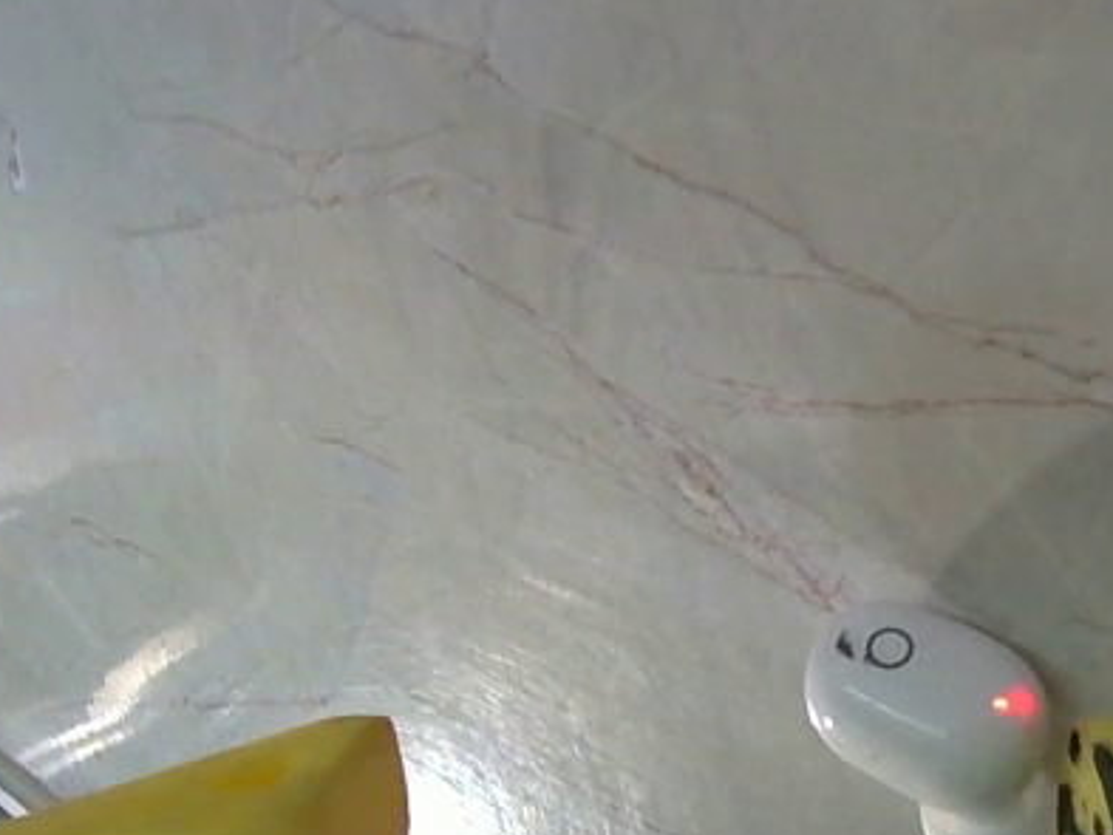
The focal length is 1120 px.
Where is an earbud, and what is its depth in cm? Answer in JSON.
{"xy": [919, 700], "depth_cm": 9.5}
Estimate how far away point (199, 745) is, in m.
0.21
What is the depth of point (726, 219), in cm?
10.5
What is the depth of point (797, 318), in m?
0.10
